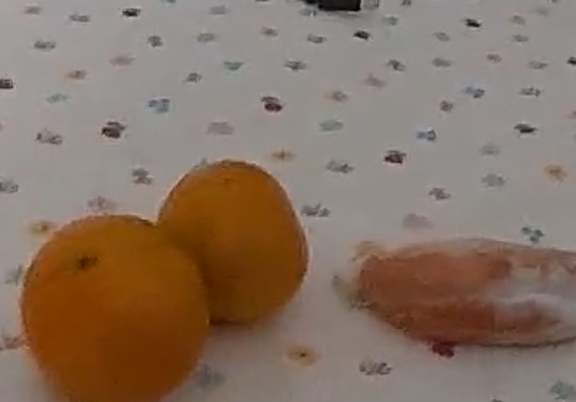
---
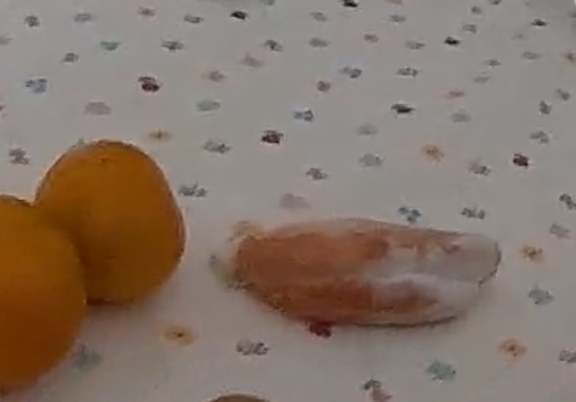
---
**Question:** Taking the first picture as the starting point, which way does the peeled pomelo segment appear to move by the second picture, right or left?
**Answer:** left

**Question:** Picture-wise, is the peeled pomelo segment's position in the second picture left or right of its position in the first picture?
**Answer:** left

